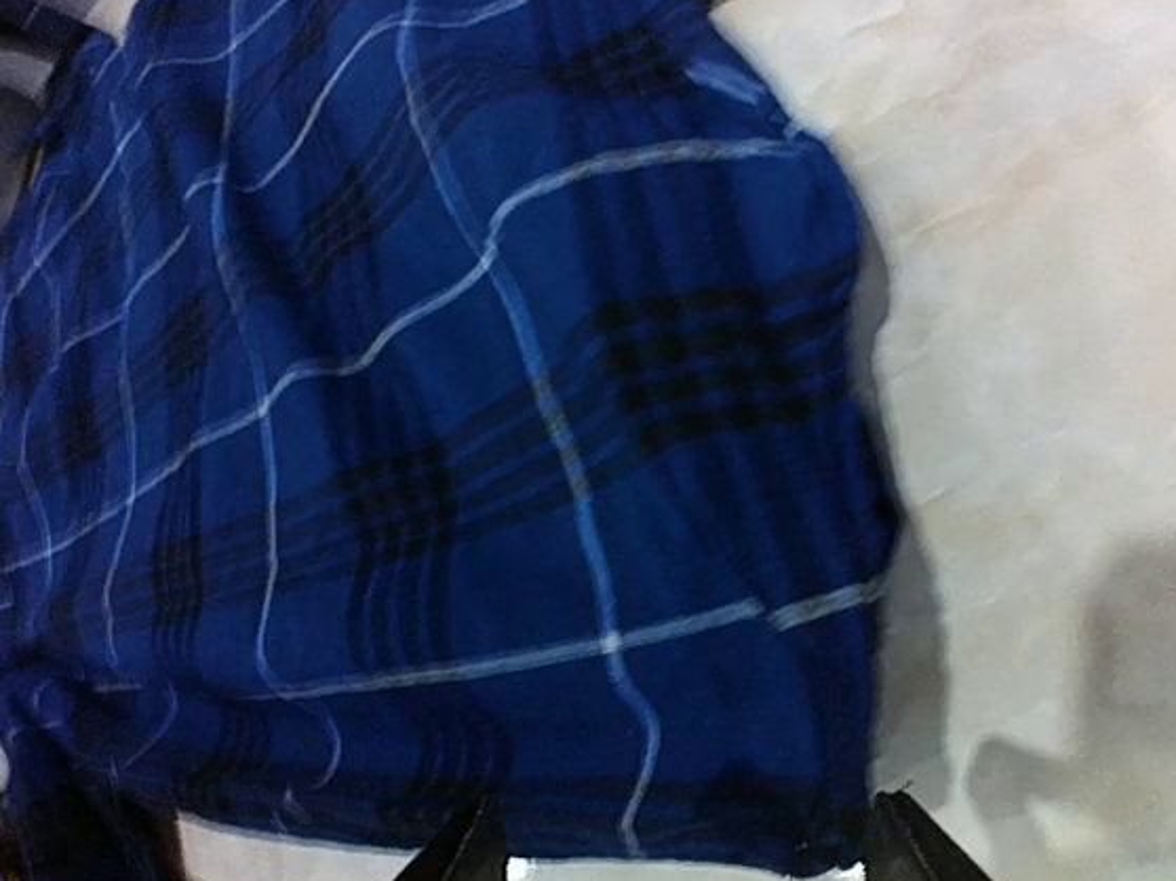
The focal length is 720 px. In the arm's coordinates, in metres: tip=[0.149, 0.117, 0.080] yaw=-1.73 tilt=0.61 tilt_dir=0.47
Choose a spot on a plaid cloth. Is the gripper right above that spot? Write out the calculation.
Plaid cloth: at (443, 473)
Where the gripper would land: (783, 727)
Offset right in the image ≈ -0.094 m
Offset up in the image ≈ 0.057 m
Image right, in the arm's axes = (cos(yaw), sin(yaw)) = (cos(-1.73), sin(-1.73)) = (-0.159, -0.987)
Image up, in the arm's axes = (-sin(yaw), cos(yaw)) = (0.987, -0.159)
Move = offset right * image right + offset up * image up = -0.094 * (-0.159, -0.987) + 0.057 * (0.987, -0.159) = (0.071, 0.084) m
Target = tip + move = (0.149, 0.117) + (0.071, 0.084) = (0.220, 0.201) m
Distance to move = sqrt(0.071^2 + 0.084^2) = 0.110 m
Lined up (within 0.02 m)? 0.110 >= 0.02, so no
